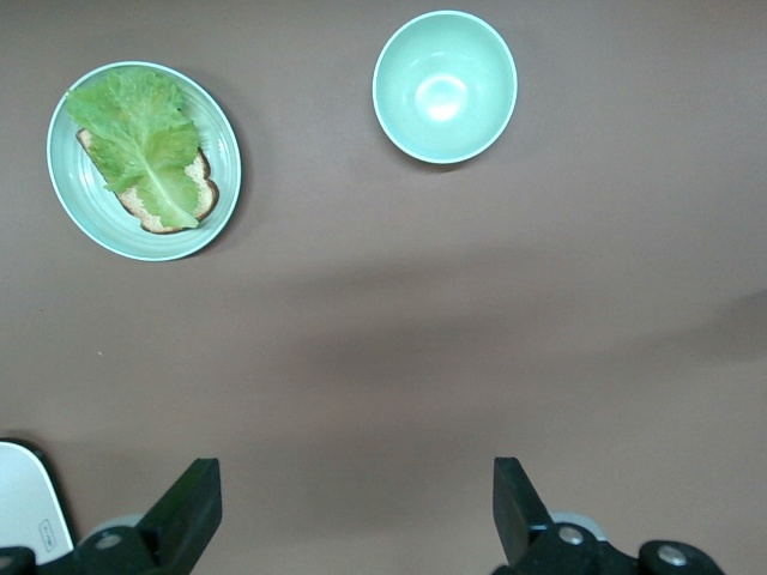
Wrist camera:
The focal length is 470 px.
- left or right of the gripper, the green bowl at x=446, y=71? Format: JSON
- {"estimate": "right"}
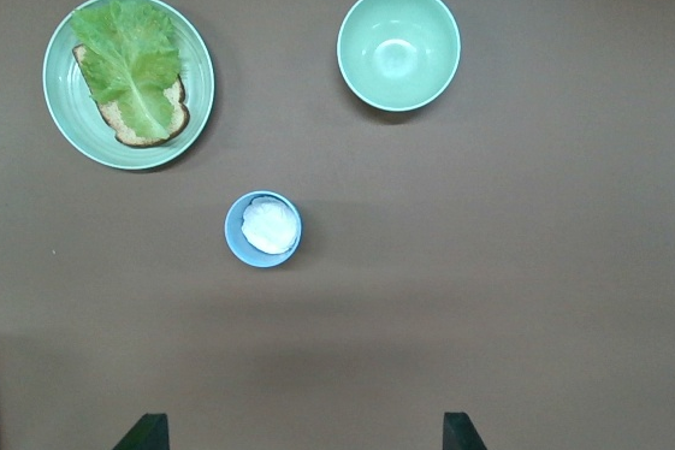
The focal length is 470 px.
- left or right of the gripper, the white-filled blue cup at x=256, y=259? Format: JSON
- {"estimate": "left"}
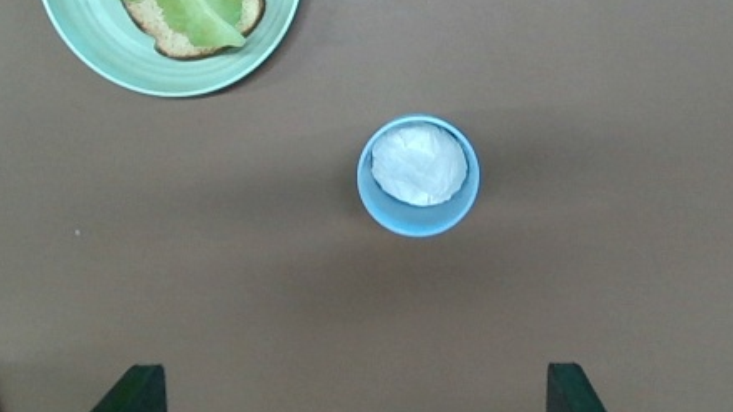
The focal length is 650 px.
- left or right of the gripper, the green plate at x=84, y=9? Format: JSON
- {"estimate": "left"}
